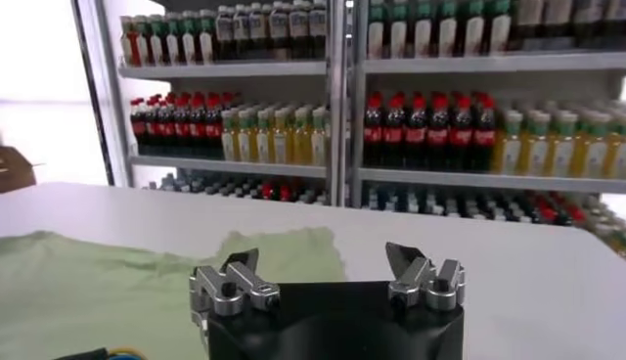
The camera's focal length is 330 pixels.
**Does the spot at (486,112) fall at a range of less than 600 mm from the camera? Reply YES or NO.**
NO.

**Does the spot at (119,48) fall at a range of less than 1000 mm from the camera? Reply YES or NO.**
NO.

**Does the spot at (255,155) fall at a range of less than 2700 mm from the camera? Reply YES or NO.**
YES.

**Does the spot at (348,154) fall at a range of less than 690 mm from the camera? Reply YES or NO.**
NO.

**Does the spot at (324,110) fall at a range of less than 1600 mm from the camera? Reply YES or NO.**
YES.

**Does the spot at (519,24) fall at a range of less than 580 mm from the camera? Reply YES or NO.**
NO.

